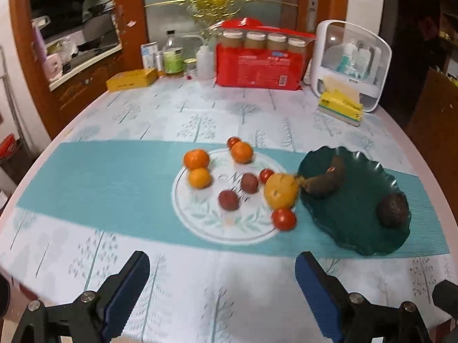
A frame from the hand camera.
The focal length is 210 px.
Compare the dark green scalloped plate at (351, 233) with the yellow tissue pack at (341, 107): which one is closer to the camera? the dark green scalloped plate
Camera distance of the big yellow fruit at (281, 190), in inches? 11.2 inches
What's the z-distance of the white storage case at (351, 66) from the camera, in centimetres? 49.0 centimetres
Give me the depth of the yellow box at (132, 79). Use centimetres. 63.4 centimetres
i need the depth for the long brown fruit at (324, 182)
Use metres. 0.300 metres
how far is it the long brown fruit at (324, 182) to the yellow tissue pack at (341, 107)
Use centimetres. 34.8 centimetres
